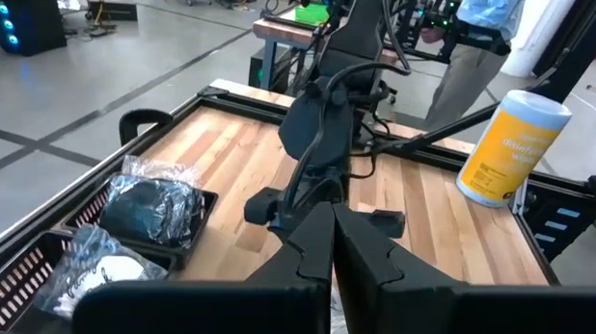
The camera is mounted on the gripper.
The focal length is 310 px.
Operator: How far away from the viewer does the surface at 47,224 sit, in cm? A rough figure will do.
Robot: 41
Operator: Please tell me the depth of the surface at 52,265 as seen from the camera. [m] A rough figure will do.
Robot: 0.36
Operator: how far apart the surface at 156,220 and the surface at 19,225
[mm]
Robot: 170
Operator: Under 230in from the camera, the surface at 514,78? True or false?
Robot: true
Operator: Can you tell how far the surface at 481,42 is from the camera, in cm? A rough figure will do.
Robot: 158
